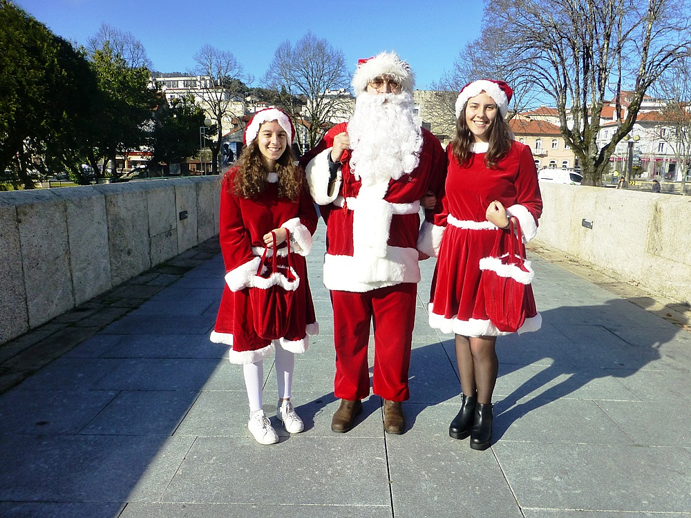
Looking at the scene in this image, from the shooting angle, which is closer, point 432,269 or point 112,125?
point 432,269

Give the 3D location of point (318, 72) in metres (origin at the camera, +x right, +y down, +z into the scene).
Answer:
(-2.30, -16.10, 41.59)

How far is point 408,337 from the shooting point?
106 inches

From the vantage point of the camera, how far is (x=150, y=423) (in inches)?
106

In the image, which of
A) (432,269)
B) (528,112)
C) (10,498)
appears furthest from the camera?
(528,112)

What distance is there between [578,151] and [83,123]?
815 inches

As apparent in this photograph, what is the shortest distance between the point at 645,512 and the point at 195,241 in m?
7.40

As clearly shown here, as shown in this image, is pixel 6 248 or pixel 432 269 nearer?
pixel 6 248

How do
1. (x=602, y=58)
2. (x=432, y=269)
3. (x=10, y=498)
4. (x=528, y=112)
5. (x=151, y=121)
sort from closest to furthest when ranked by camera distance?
(x=10, y=498) → (x=432, y=269) → (x=602, y=58) → (x=528, y=112) → (x=151, y=121)

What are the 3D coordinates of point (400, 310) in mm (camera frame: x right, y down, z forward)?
(300, 281, 2625)

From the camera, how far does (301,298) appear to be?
2.58 meters

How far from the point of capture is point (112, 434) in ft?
8.43

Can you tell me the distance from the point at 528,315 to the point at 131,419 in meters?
2.26

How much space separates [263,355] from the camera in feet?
8.31

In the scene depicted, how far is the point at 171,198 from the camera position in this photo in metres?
6.95

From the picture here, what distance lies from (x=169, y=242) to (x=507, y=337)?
499 cm

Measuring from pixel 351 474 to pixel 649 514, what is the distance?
1269 millimetres

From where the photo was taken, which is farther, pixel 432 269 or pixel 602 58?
pixel 602 58

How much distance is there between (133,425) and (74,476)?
457 mm

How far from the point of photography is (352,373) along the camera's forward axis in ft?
8.96

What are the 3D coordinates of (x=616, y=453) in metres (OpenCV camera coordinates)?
(1.38, 0.99, 2.45)

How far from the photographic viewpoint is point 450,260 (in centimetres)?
248

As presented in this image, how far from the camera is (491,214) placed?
2336mm
